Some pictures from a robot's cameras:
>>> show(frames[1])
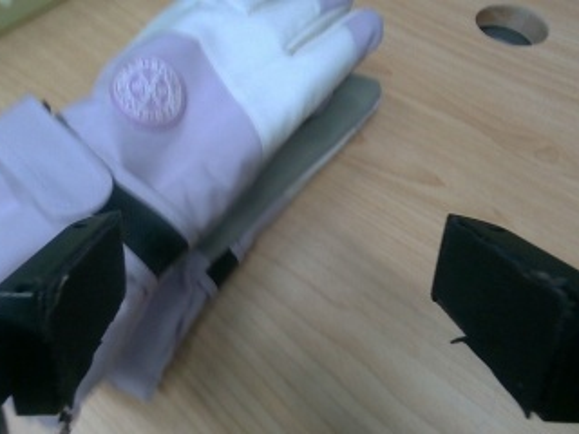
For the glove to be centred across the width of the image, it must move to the right.
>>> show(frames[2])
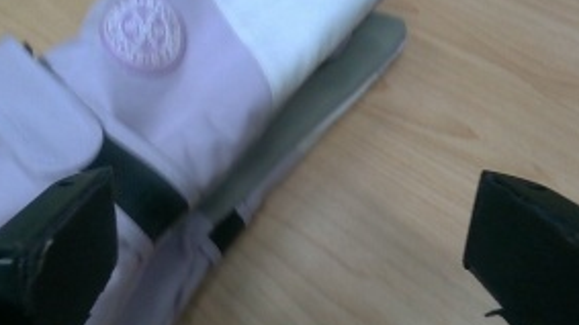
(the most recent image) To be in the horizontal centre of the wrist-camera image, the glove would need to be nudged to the right.
